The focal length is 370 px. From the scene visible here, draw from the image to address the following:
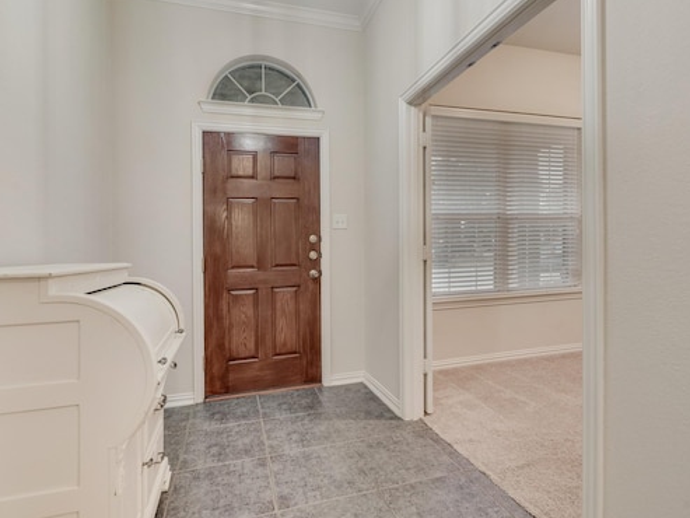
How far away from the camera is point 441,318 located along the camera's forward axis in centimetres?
321

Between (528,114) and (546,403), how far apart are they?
2.42m

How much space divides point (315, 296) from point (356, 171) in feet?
3.48

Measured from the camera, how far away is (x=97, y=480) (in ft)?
3.26

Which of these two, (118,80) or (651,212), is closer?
(651,212)

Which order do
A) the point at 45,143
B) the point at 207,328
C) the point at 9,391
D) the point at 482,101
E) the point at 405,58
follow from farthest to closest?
the point at 482,101 → the point at 207,328 → the point at 405,58 → the point at 45,143 → the point at 9,391

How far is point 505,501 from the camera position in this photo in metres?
1.66

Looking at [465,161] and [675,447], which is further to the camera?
[465,161]

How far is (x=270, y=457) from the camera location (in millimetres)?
1972

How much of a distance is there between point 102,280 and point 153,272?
4.51 feet

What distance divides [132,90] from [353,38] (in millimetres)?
1745

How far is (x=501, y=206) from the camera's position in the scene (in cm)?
331

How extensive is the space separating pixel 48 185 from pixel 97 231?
614mm

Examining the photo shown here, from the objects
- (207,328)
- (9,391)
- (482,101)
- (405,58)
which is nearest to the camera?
(9,391)

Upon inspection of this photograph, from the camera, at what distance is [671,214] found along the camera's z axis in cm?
92

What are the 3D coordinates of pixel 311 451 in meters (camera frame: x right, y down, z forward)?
(-0.18, 1.04, 2.02)

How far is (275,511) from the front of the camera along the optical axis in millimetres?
1587

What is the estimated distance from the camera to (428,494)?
1.69 metres

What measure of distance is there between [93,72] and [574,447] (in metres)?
3.48

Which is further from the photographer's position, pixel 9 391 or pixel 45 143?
pixel 45 143

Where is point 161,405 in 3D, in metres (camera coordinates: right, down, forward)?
(-0.77, 0.61, 1.55)

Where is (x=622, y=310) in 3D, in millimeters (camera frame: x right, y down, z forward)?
(773, 140, 1049)

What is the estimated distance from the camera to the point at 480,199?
3254mm
